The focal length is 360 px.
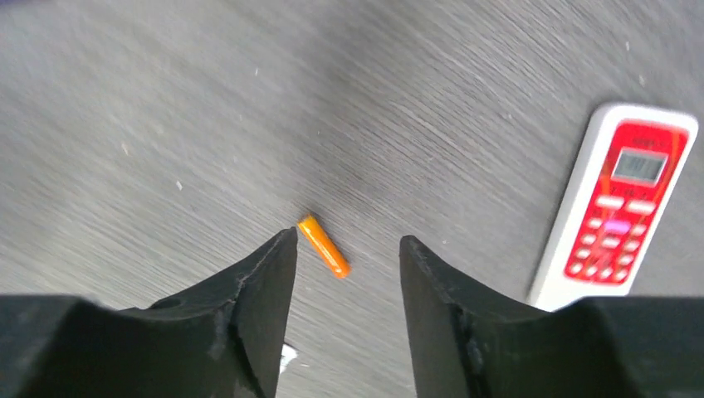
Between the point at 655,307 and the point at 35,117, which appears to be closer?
the point at 655,307

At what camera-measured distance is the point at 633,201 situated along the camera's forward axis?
0.199 meters

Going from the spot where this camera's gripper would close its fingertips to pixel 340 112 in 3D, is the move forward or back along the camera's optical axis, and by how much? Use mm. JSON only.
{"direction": "forward", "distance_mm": 47}

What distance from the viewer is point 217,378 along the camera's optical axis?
65mm

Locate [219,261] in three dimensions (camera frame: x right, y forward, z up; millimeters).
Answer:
(-83, 220, -38)

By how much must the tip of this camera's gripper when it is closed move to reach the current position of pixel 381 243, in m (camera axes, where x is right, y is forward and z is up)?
(0.020, 0.071, -0.010)

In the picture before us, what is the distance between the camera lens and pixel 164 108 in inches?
7.60

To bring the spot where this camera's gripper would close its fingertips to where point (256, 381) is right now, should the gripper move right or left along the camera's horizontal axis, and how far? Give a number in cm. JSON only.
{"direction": "left", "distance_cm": 2.1}

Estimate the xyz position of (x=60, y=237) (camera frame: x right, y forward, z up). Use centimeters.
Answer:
(-17.6, 21.2, -2.2)

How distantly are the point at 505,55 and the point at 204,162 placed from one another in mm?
175

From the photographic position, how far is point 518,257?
22.6 cm

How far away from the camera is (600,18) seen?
0.187 m

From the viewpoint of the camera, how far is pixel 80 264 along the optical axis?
0.218 meters

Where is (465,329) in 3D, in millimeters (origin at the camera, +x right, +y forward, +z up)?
(20, 63, -23)

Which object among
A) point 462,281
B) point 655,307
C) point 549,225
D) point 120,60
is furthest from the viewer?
point 549,225

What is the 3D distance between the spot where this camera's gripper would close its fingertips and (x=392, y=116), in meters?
0.084

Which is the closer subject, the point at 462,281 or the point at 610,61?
the point at 462,281

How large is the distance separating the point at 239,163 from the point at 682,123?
0.240 meters

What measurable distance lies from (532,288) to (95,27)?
29.0 cm

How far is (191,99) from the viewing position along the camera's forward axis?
0.192 m

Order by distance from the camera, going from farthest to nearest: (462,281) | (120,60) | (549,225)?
(549,225)
(120,60)
(462,281)

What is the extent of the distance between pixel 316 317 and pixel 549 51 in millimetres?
208

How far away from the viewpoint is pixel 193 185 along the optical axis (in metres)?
0.206

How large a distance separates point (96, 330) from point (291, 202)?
0.570 ft

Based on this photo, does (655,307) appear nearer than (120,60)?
Yes

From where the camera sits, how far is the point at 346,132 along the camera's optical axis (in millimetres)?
200

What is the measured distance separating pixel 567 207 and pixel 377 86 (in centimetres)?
13.0
